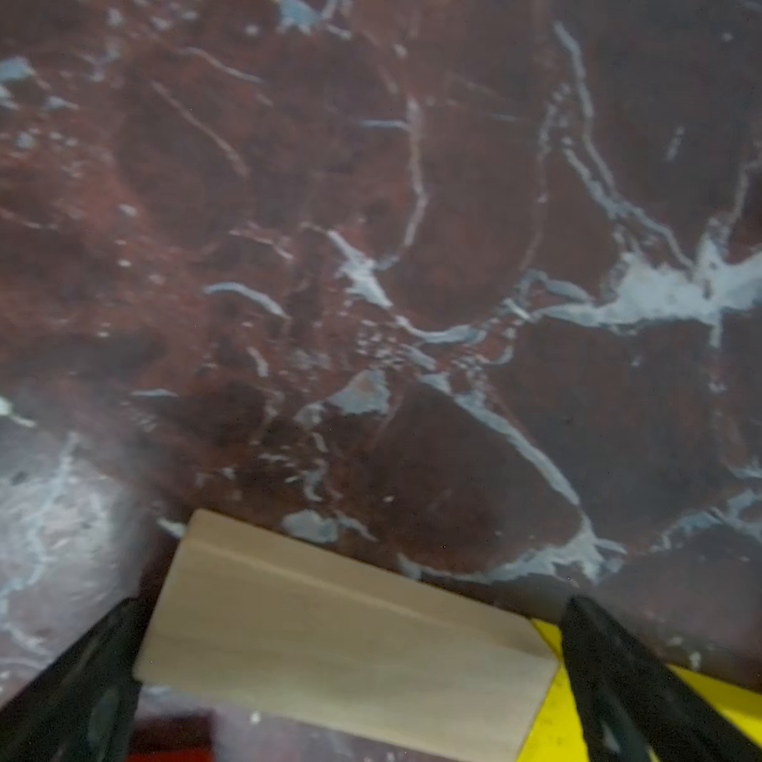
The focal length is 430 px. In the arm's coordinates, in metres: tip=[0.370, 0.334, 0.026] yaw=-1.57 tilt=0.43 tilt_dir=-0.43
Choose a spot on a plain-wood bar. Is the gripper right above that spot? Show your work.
Plain-wood bar: pixel (342, 654)
Going straight down, the gripper lands at: (356, 617)
Error right in the picture ≈ -0.004 m
Error up in the picture ≈ -0.004 m
Picture right, in the arm's axes = (cos(yaw), sin(yaw)) = (cos(-1.57), sin(-1.57)) = (0.001, -1.000)
Picture up, in the arm's axes = (-sin(yaw), cos(yaw)) = (1.000, 0.001)
Move = error right × picture right + error up × picture up = -0.004 × (0.001, -1.000) + (-0.004) × (1.000, 0.001) = (-0.004, 0.004) m
New position = tip + move = (0.370, 0.334) + (-0.004, 0.004) = (0.366, 0.338) m
Length of the move = √((-0.004)² + 0.004²) = 0.006 m
Lined up (within 0.02 m)? 0.006 < 0.02, so yes
